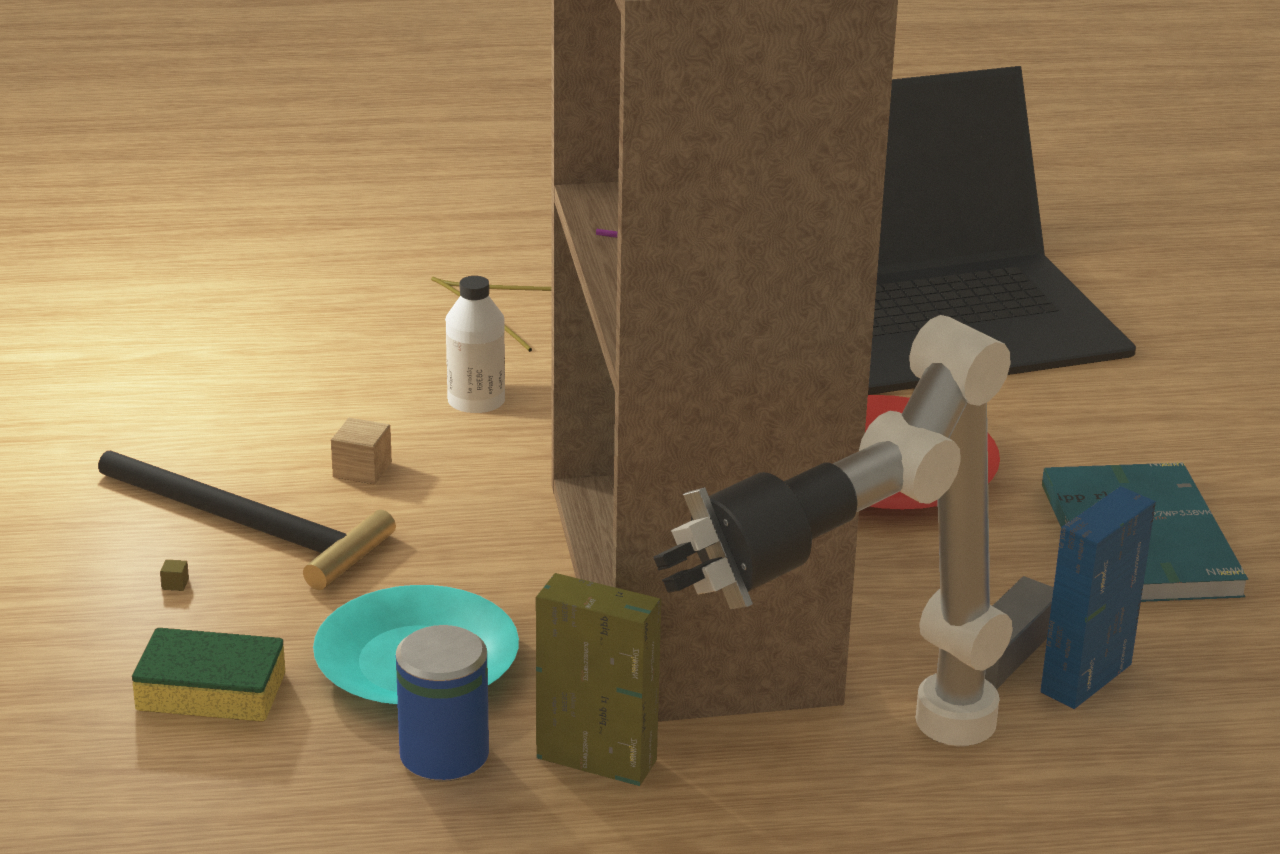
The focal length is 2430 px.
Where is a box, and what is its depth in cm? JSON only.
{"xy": [597, 678], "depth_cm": 195.5}
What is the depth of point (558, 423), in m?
2.339
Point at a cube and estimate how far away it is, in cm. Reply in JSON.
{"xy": [361, 450], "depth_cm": 237.0}
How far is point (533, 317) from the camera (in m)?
2.694
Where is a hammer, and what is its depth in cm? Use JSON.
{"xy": [259, 517], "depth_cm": 229.4}
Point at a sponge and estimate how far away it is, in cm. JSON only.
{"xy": [209, 674], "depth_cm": 205.3}
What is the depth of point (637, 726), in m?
1.963
